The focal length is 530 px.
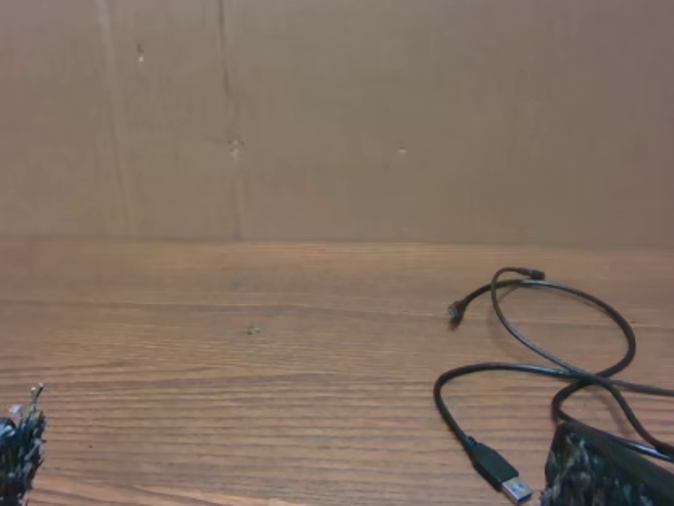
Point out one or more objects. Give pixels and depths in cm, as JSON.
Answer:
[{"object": "silver-tipped plug", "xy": [509, 487], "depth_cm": 30.9}]

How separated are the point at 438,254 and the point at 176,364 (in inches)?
12.64

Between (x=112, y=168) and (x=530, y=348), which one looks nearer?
(x=530, y=348)

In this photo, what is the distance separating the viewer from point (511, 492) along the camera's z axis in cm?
30.6

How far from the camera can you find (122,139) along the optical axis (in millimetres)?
610

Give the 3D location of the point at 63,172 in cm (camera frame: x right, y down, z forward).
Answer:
(-34.4, -10.2, 63.2)

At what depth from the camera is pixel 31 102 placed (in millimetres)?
599

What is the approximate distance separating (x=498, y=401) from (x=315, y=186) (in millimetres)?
329

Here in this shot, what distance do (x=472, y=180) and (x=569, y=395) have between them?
282 mm

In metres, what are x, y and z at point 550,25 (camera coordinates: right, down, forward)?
(0.209, -0.225, 0.533)

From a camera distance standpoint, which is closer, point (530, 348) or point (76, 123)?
point (530, 348)

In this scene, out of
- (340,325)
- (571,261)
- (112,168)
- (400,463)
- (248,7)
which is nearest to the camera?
(400,463)

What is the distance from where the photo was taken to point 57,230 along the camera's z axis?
665 mm

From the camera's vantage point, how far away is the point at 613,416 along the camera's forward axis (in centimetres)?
36.8

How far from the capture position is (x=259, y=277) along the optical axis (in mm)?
562

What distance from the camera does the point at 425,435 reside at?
0.351 meters

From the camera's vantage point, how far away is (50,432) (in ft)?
1.143

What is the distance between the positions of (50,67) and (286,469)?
529mm
